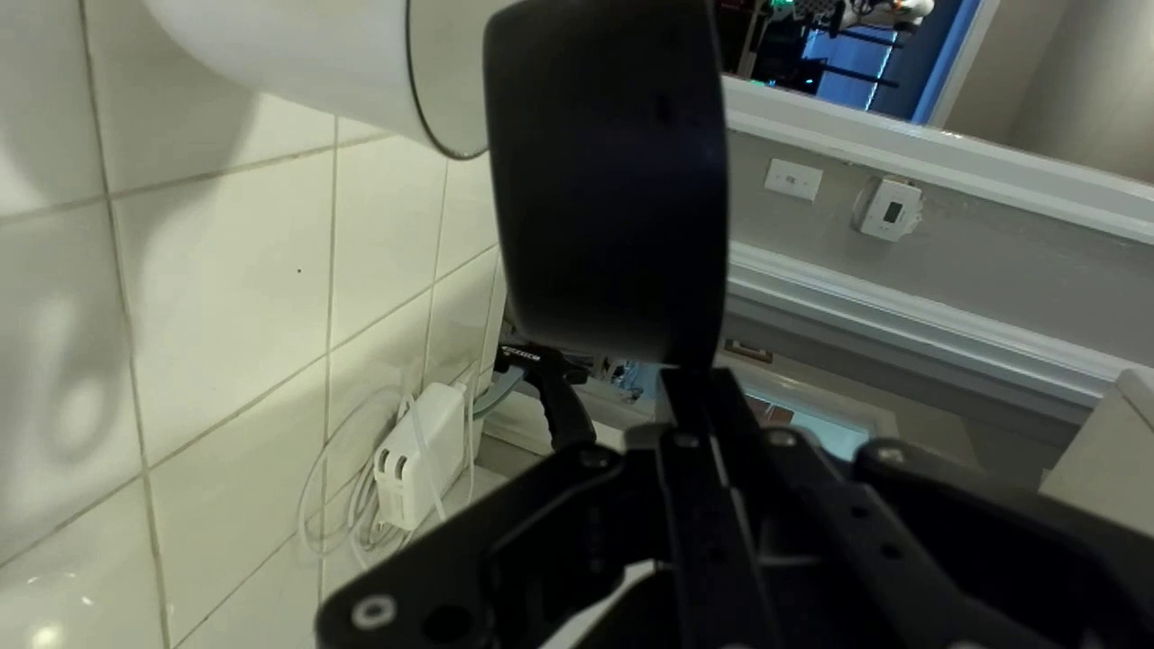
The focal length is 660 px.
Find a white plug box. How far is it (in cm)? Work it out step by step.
Location: (791, 178)
Endpoints: (768, 172), (818, 186)
Apparent size = √((818 − 768)² + (186 − 172)²) = 52 px
Real size ≈ 11.2 cm
Distance = focal length × real size ÷ apparent size = 660 × 11.2 ÷ 52 = 142.2 cm
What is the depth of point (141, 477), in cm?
26.7
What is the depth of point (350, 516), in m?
0.462
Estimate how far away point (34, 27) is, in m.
0.175
